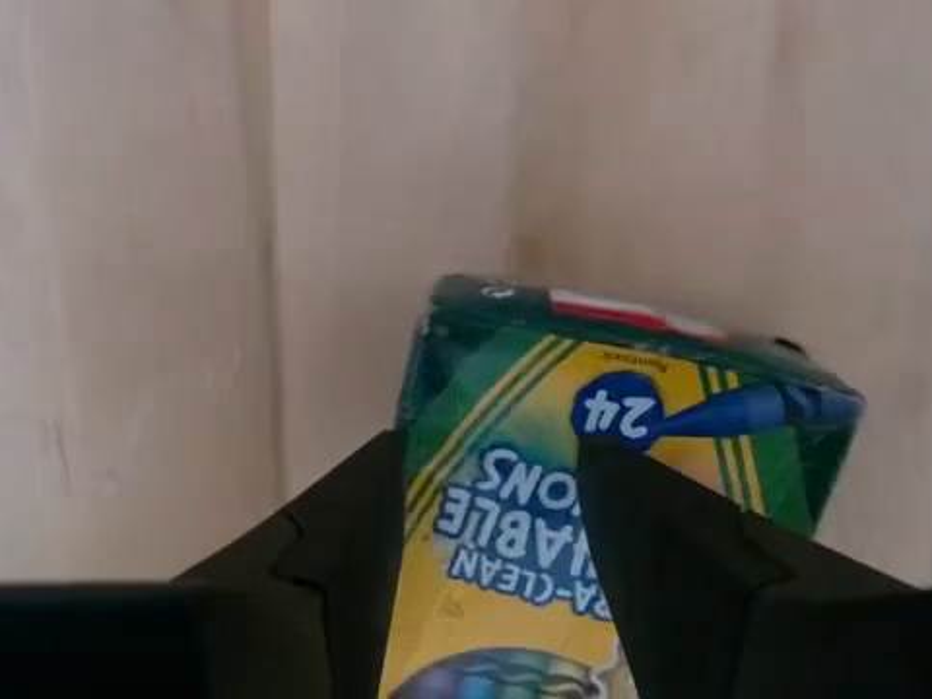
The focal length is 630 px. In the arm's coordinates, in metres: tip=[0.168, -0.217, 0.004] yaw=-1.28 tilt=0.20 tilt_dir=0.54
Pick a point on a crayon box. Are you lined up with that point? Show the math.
Crayon box: at (744, 437)
Spot straight below the gripper: (496, 464)
Gap right in the picture ≈ 0.039 m
Gap up in the picture ≈ 0.007 m
Picture right, in the arm's axes = (cos(yaw), sin(yaw)) = (cos(-1.28), sin(-1.28)) = (0.287, -0.958)
Picture up, in the arm's axes = (-sin(yaw), cos(yaw)) = (0.958, 0.287)
Move = gap right * picture right + gap up * picture up = 0.039 * (0.287, -0.958) + 0.007 * (0.958, 0.287) = (0.018, -0.035) m
Target = tip + move = (0.168, -0.217) + (0.018, -0.035) = (0.186, -0.252) m
Length of the move = sqrt(0.018^2 + (-0.035)^2) = 0.039 m
Lined up (within 0.02 m)? 0.039 >= 0.02, so no
